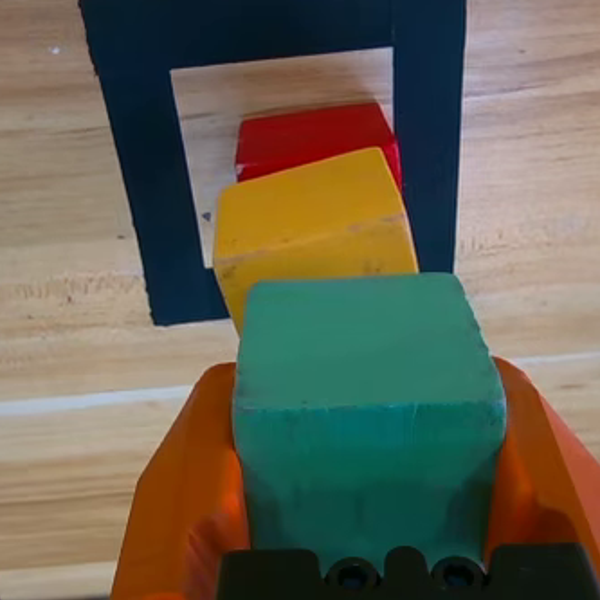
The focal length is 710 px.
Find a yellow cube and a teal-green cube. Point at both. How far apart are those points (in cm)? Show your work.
Yellow cube: pixel (325, 218), depth ≈ 14.4 cm
Teal-green cube: pixel (370, 408), depth ≈ 10.7 cm
Difference across the image ≈ 3.6 cm
Depth difference = 14.4 - 10.7 = 3.7 cm
Straight-line distance = √(difference across the image² + depth difference²) = √(3.6² + 3.7²) = 5.2 cm
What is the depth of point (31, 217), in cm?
21.8
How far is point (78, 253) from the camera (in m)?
0.226
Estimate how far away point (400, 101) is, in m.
0.204
